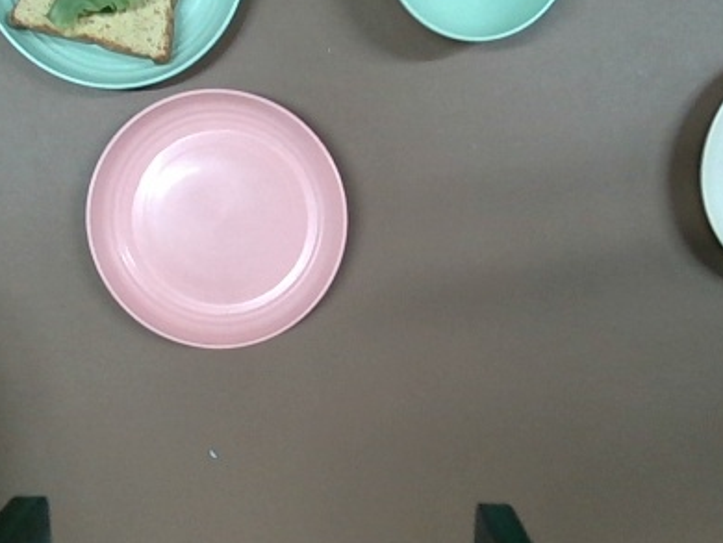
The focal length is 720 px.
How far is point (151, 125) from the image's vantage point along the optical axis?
1.759 ft

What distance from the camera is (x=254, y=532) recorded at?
2.020 feet

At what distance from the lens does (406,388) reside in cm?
60.9

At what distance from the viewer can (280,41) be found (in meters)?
0.550

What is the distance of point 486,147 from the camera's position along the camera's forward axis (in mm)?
582

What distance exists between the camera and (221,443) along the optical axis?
59.9 cm

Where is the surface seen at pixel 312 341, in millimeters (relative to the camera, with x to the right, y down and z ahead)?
(-41, 58, 594)

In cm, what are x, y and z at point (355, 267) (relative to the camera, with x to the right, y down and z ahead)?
(-0.6, -0.3, 58.7)

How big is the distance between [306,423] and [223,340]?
104 mm

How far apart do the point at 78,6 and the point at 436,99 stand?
0.275 meters

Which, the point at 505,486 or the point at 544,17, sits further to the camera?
the point at 505,486

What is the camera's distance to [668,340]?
24.70 inches

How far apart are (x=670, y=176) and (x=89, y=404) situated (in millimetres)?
513

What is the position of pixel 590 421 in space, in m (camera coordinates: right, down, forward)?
(0.196, 0.129, 0.632)

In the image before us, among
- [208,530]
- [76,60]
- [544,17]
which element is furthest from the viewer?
[208,530]

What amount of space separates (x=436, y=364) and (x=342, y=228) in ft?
0.468

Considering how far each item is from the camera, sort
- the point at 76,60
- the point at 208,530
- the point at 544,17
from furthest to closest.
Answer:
the point at 208,530
the point at 544,17
the point at 76,60

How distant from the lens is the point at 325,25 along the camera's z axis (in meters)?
0.552

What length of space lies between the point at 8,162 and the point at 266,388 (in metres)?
0.273

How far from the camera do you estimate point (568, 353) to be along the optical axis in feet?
2.032

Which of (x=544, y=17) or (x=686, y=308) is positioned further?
(x=686, y=308)

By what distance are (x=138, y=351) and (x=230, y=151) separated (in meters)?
0.180

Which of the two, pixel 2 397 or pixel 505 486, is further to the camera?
pixel 505 486
